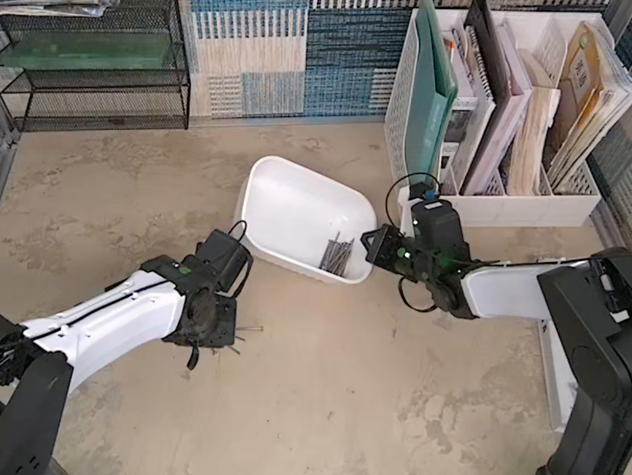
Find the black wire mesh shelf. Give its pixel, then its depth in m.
(68, 44), 1.089 m
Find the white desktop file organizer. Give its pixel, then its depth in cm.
(496, 119), 86.9 cm
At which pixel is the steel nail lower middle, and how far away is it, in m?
(261, 382), 0.901 m
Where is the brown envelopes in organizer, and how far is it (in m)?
(598, 91), 0.908 m
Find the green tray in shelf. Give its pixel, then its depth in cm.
(92, 52), 96.3 cm
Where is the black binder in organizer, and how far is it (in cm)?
(479, 21), 94.3 cm
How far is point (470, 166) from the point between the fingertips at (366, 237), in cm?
20.8
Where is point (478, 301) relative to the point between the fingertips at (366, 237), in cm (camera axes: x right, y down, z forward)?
8.7, 4.9, -29.0
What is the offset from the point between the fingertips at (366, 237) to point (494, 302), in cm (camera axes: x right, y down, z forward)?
9.5, 4.4, -31.9
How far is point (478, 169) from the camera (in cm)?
95.3
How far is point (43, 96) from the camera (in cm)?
120.8
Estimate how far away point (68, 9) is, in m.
0.814
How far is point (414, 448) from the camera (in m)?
0.827
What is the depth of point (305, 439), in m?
0.839
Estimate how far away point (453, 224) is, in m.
0.783
